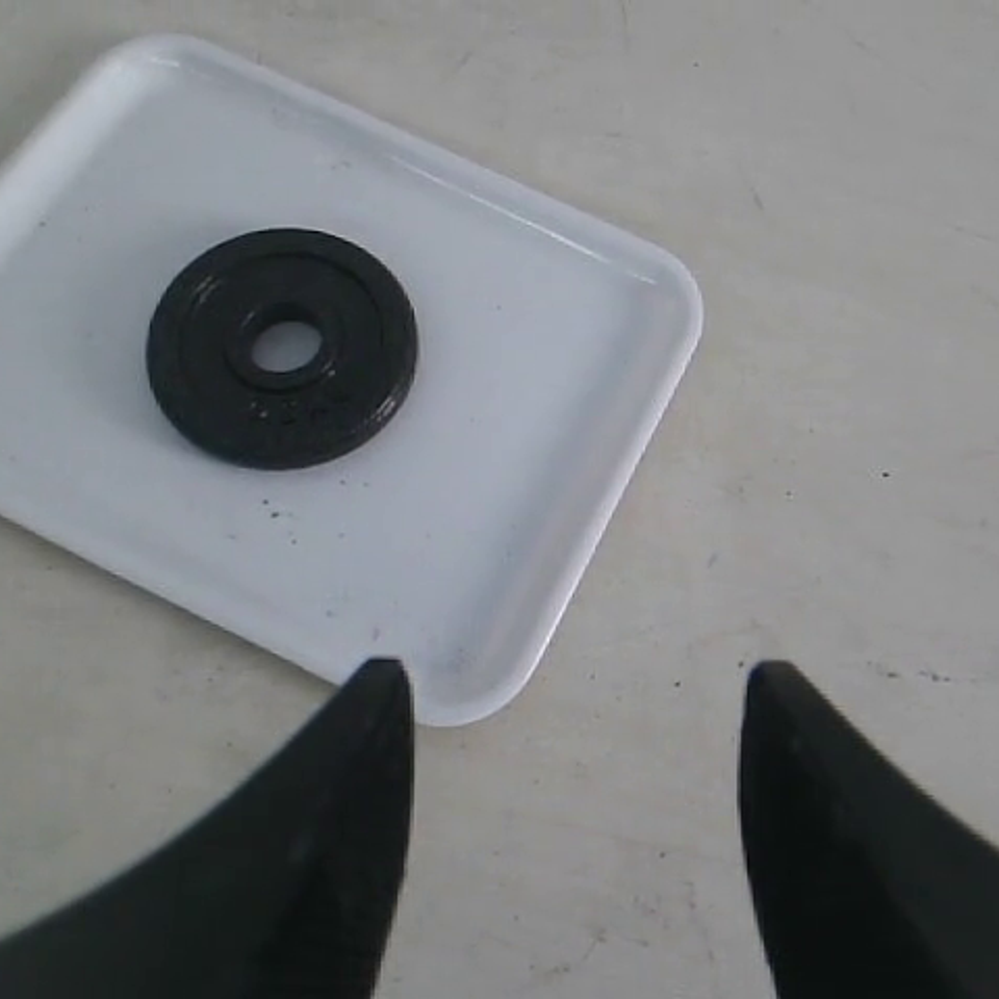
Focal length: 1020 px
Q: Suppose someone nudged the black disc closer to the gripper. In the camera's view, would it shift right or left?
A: right
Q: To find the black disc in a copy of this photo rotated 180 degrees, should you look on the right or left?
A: right
